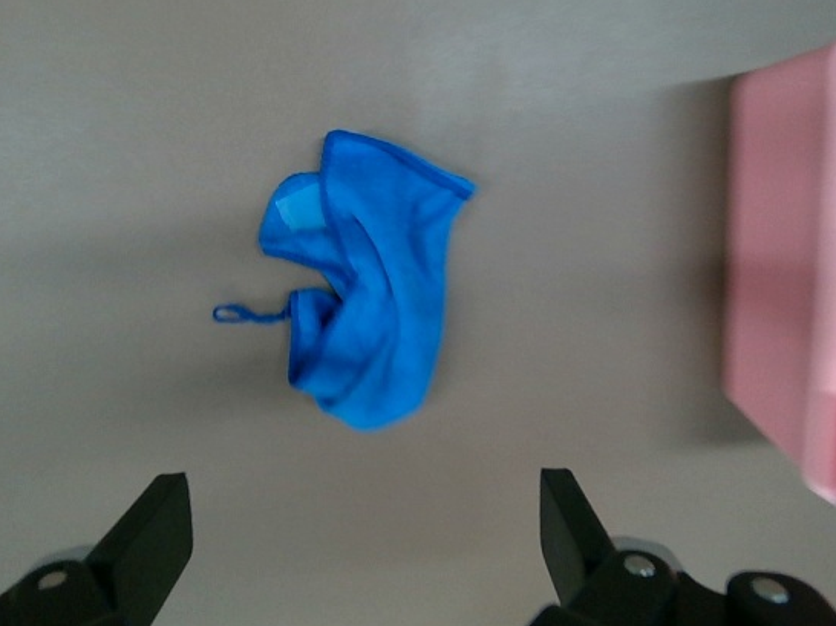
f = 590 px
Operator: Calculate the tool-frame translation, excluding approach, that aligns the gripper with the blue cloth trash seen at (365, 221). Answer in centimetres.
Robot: left: 1.0, then up: 6.4
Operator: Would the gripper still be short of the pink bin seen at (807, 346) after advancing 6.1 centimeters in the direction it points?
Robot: yes
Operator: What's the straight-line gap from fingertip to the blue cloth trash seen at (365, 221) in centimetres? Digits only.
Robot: 19.8
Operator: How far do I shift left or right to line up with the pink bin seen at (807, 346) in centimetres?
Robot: right: 22.6
